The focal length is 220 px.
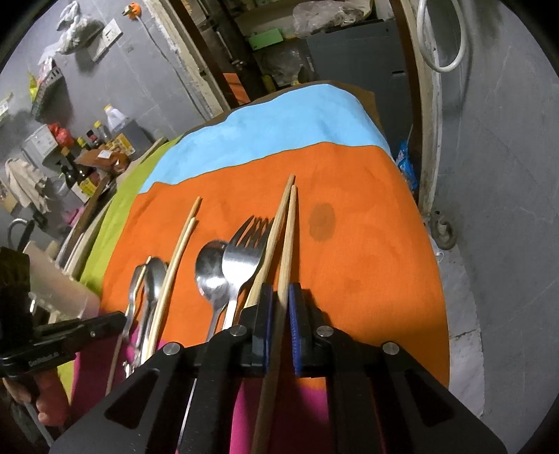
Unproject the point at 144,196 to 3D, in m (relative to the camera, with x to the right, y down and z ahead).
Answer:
(-0.210, -0.058, 0.288)

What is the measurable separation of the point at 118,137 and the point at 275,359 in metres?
0.840

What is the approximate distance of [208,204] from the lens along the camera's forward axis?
213 mm

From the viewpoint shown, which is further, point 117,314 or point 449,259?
point 449,259

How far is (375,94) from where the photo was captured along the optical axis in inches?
31.04

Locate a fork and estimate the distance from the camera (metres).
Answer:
[245,251], 0.139 metres

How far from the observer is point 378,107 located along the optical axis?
83.2cm

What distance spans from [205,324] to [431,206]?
1.084 meters

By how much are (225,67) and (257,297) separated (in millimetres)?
1430

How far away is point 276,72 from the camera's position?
1.425m

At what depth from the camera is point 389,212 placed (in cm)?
13.0

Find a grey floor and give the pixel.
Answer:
(464,355)

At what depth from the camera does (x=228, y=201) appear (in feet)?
0.662

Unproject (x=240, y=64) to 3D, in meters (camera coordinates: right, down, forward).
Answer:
(-0.232, -1.061, 1.027)

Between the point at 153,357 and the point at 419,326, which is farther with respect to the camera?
the point at 419,326

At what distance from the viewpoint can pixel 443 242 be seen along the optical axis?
2.472ft

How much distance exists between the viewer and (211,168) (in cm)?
25.3

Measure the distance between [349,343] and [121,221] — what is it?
1.208 feet

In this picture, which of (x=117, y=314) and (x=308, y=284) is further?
(x=117, y=314)
